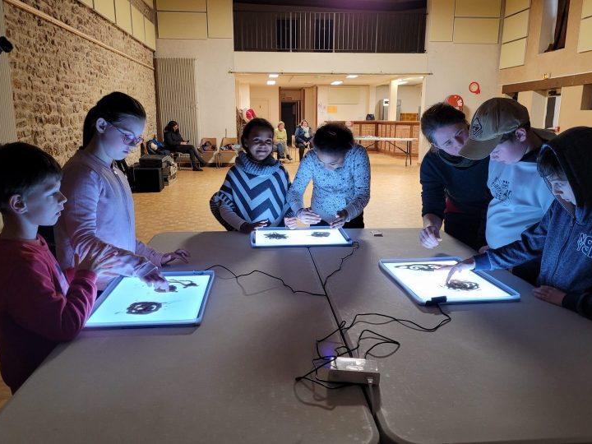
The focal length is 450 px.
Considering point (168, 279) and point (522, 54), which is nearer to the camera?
point (168, 279)

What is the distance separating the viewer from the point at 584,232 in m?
1.42

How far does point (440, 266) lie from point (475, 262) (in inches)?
6.4

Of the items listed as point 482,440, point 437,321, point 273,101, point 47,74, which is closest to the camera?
point 482,440

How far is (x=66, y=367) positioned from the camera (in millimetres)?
1132

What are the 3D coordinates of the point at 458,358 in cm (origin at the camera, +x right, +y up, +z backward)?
(42, -36, -117)

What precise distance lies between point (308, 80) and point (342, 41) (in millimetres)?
2241

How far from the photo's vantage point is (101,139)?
160cm

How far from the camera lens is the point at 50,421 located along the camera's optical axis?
93 cm

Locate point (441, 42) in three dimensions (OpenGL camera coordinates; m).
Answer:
(3.95, 4.87, -12.22)

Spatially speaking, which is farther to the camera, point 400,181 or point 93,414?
point 400,181

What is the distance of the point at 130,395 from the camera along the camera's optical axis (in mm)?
1022

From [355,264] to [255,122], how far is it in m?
1.07

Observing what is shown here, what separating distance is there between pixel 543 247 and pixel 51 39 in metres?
6.13

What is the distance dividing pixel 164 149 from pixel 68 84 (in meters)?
4.51

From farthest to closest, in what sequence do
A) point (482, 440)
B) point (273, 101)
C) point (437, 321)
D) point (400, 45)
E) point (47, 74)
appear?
point (273, 101) > point (400, 45) > point (47, 74) > point (437, 321) > point (482, 440)

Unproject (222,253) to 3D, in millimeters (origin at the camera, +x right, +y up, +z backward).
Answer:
(-341, -147, -2095)

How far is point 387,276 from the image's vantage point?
5.85 ft

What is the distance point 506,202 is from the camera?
6.37 ft

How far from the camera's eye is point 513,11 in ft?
38.0

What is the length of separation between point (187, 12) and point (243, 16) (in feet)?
8.65

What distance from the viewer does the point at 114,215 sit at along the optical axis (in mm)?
1635

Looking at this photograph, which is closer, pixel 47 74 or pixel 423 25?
pixel 47 74
